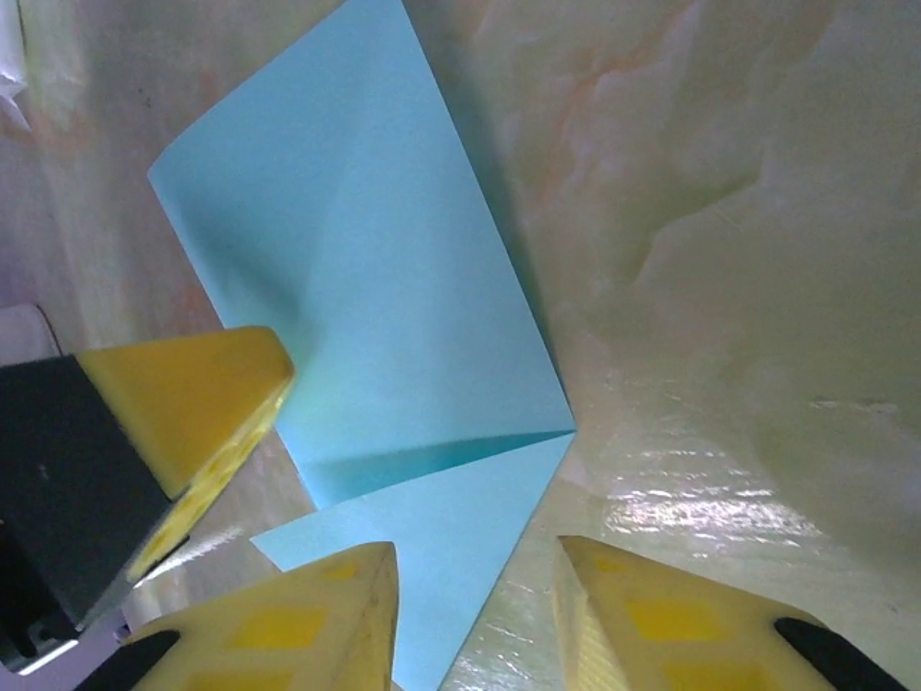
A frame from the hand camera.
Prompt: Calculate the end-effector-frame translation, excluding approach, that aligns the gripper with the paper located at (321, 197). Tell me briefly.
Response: Slide 38 millimetres left and 47 millimetres up.

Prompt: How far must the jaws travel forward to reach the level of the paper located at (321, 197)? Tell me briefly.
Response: The paper located at (321, 197) is 75 millimetres ahead.

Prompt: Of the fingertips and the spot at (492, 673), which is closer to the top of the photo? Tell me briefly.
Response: The fingertips are nearer the top of the photo than the spot at (492, 673).

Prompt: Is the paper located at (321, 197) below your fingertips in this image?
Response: No.

